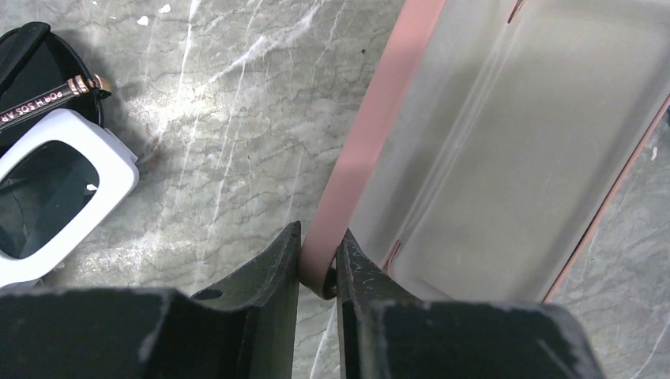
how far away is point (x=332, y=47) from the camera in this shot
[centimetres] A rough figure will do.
roughly 16 centimetres

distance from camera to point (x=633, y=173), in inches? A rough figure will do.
roughly 8 inches

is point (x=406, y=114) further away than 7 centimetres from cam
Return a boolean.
true

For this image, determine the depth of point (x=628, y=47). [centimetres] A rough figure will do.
roughly 18 centimetres

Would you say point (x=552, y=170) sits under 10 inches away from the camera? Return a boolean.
true

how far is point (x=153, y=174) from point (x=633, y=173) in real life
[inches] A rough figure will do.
roughly 10 inches

